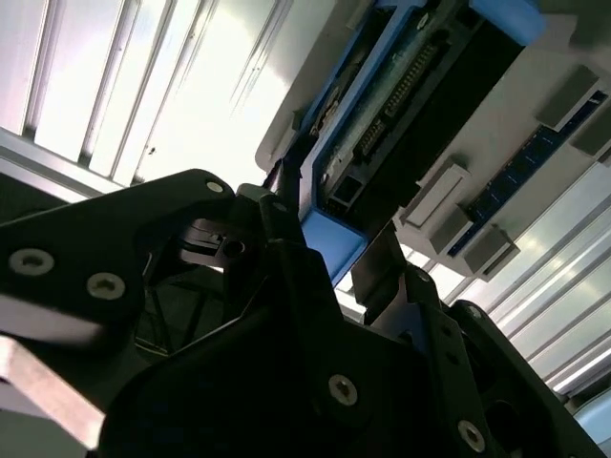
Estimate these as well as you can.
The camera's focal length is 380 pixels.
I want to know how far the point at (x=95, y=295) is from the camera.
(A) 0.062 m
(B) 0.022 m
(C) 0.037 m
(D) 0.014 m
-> (A) 0.062 m
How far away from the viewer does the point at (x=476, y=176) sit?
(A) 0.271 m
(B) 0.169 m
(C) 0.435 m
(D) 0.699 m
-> (A) 0.271 m
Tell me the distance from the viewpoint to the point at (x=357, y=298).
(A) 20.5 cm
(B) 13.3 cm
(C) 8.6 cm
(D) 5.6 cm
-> (B) 13.3 cm
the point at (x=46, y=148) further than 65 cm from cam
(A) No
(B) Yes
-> (A) No
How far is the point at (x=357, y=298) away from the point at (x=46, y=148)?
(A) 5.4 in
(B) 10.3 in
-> (B) 10.3 in
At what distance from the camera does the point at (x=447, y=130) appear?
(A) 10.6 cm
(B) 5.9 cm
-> (A) 10.6 cm
